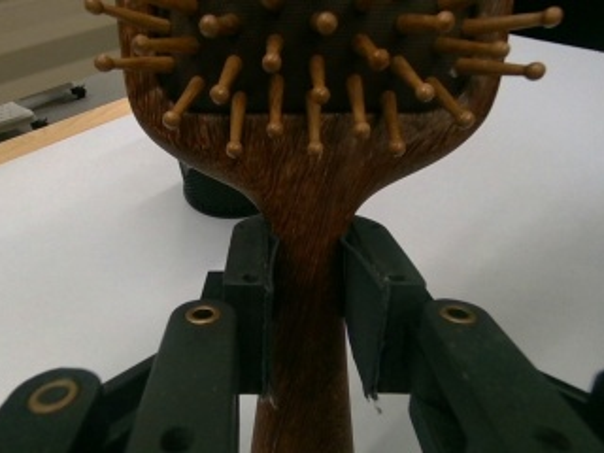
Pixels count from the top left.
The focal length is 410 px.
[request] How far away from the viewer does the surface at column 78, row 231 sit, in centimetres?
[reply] 26.5
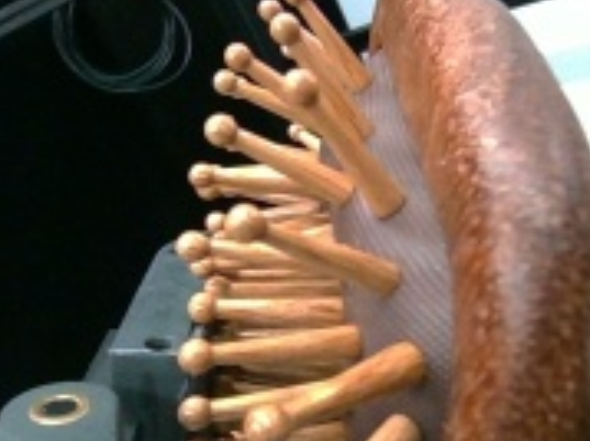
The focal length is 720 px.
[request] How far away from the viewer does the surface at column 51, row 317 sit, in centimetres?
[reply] 130.6
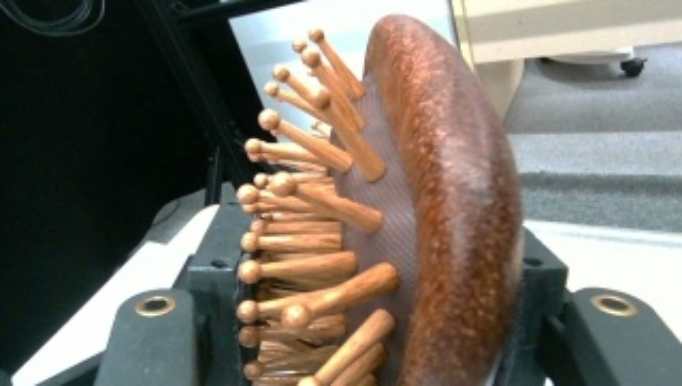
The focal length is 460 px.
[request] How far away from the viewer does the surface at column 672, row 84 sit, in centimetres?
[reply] 148.7
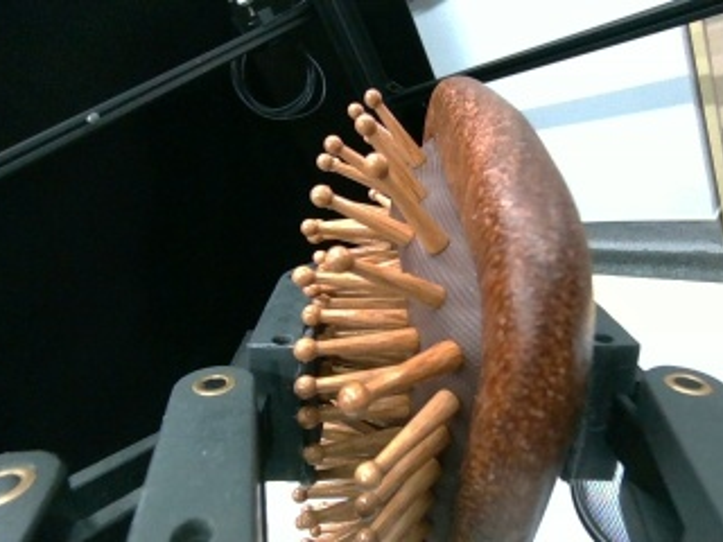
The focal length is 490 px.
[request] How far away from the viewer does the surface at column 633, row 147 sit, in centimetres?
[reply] 130.3
